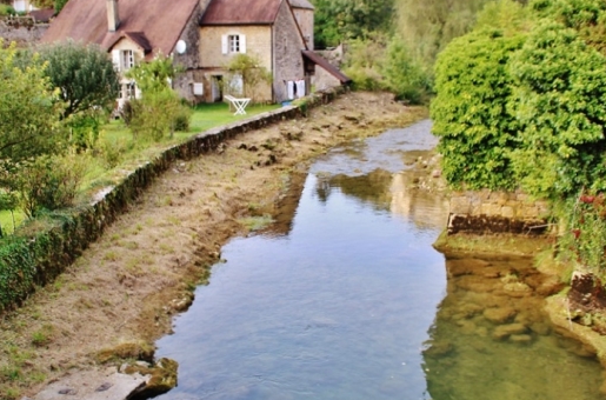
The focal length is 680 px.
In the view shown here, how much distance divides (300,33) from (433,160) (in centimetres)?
1859

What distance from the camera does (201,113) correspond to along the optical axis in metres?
34.6

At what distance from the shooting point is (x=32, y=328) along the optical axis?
432 inches

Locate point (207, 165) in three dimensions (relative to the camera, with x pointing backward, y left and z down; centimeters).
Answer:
(-2389, 336, -123)

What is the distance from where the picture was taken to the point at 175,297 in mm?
14234

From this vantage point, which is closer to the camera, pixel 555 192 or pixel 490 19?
pixel 555 192

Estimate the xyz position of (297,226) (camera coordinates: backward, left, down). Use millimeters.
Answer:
(-19490, 167, 763)

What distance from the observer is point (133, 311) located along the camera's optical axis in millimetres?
13056

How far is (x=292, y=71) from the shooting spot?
41.4 metres

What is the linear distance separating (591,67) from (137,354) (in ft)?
31.3

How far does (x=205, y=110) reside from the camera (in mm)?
36248

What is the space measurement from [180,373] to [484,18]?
72.5ft

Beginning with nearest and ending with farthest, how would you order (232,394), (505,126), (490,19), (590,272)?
1. (232,394)
2. (590,272)
3. (505,126)
4. (490,19)

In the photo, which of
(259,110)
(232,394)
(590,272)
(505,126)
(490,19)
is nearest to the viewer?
(232,394)

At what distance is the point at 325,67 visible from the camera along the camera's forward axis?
144 feet

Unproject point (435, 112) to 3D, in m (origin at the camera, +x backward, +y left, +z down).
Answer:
(-16.73, -3.31, -2.18)

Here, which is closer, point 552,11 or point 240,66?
point 552,11

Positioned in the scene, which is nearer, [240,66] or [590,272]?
[590,272]

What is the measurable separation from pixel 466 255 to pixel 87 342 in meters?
9.27

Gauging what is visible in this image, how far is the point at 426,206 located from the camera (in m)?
21.3

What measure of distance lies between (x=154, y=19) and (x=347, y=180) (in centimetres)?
1832

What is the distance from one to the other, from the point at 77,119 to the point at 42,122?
9422mm

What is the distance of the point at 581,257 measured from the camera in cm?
1283
